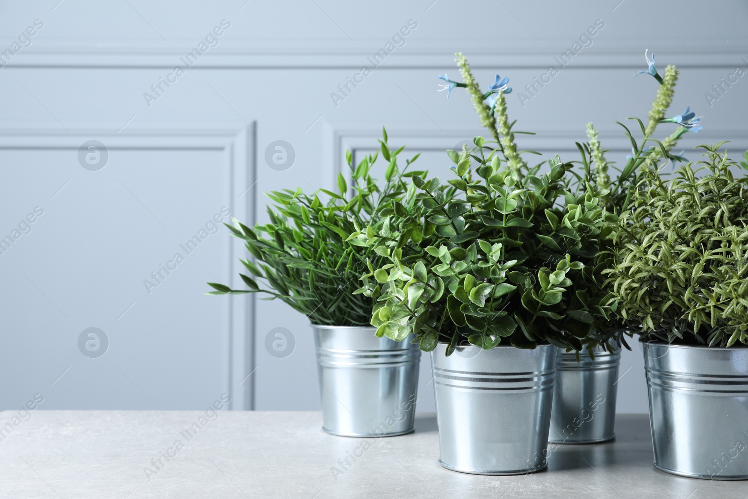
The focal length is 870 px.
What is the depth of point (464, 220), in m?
0.807
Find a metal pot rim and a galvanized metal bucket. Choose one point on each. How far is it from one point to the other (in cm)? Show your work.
Metal pot rim: pixel (498, 345), depth ≈ 80.0 cm
Galvanized metal bucket: pixel (493, 408), depth ≈ 79.5 cm
Gap across the image ≈ 5.6 cm
Depth gap = 80.0 − 79.5 = 0.5 cm
Straight-line distance = √(gap across the image² + depth gap²) = √(5.6² + 0.5²) = 5.6 cm
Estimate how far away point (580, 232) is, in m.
0.824
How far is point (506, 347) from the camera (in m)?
0.795
